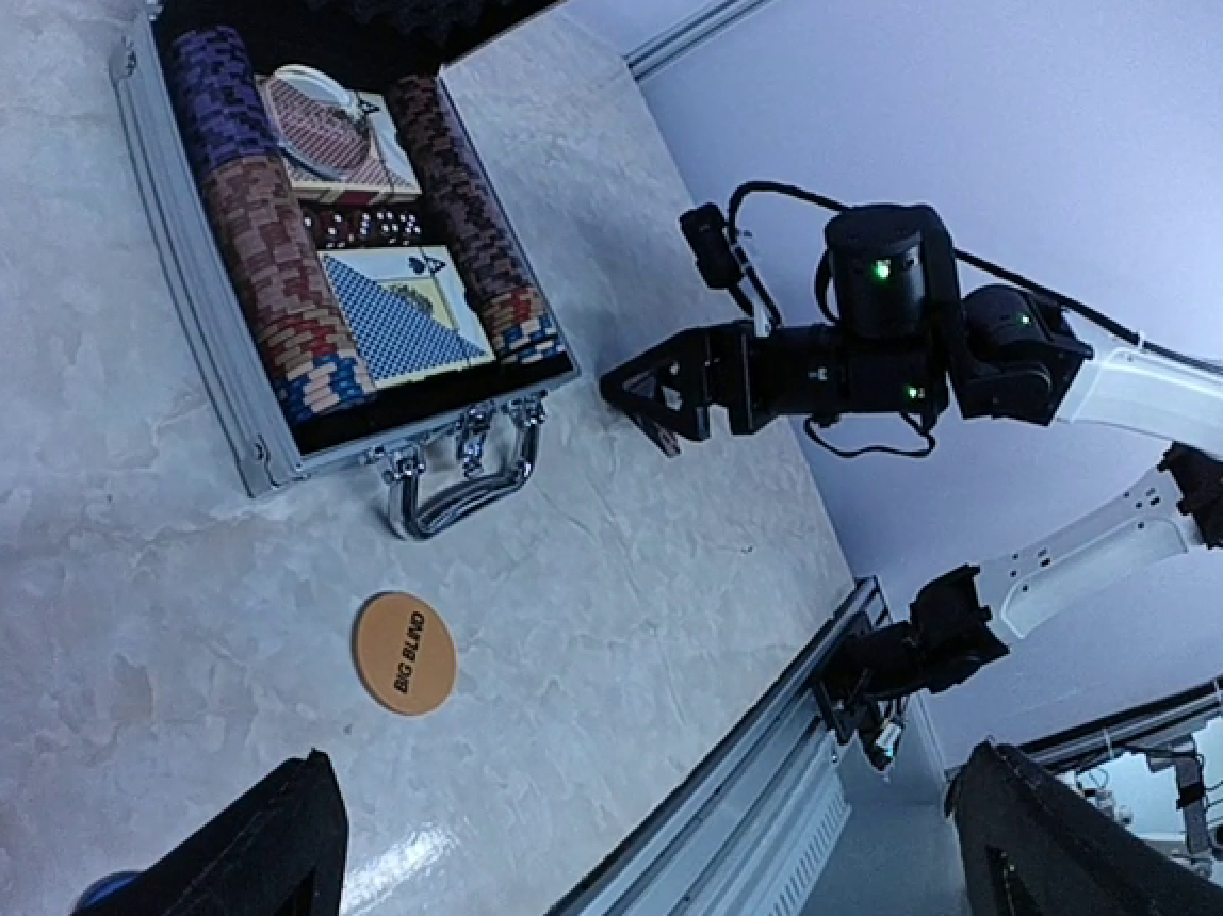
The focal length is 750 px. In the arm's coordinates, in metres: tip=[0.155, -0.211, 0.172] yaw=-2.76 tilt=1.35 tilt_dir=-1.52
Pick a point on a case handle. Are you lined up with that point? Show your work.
Case handle: pixel (416, 520)
Where the gripper would land, going straight down: (175, 836)
Gap right in the picture ≈ 0.062 m
Gap up in the picture ≈ 0.146 m
Picture right, in the arm's axes = (cos(yaw), sin(yaw)) = (cos(-2.76), sin(-2.76)) = (-0.928, -0.372)
Picture up, in the arm's axes = (-sin(yaw), cos(yaw)) = (0.372, -0.928)
Move = gap right × picture right + gap up × picture up = 0.062 × (-0.928, -0.372) + 0.146 × (0.372, -0.928) = (-0.003, -0.159) m
New position = tip + move = (0.155, -0.211) + (-0.003, -0.159) = (0.152, -0.370) m
Distance to move = √((-0.003)² + (-0.159)²) = 0.159 m
Lined up (within 0.02 m)? 0.159 ≥ 0.02, so no
